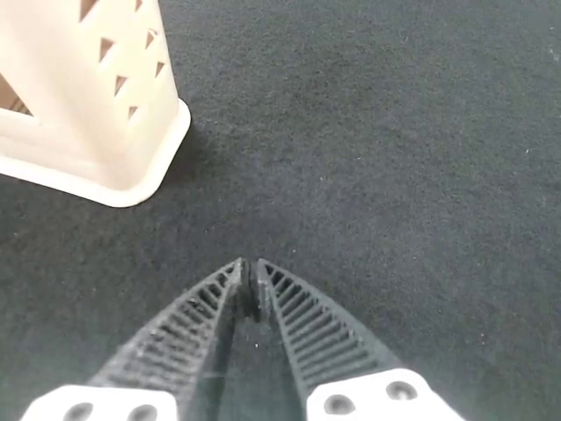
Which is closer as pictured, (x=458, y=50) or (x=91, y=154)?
(x=91, y=154)

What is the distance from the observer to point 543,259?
0.18m

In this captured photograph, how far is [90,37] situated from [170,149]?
74 mm

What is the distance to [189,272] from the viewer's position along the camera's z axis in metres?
0.17

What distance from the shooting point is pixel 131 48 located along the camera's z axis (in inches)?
5.74

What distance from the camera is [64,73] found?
0.12m

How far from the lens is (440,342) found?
0.16m

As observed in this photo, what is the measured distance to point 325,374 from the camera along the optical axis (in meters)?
0.09

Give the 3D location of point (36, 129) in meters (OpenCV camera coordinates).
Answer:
(-0.089, -0.028, 0.149)

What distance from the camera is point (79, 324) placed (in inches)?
6.25

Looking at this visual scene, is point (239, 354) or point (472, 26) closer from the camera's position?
point (239, 354)

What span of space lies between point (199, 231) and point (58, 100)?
76mm

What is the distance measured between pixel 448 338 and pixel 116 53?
0.546ft

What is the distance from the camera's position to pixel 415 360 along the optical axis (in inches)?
6.26

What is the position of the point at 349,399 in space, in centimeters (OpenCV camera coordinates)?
(1.4, 3.8, 7.7)

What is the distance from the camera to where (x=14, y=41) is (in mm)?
109

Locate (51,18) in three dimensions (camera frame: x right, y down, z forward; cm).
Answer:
(-6.0, -5.0, 10.7)

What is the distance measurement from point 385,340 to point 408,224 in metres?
0.05

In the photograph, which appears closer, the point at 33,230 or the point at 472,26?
the point at 33,230

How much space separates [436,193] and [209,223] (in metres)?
0.11

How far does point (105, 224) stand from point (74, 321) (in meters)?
0.04
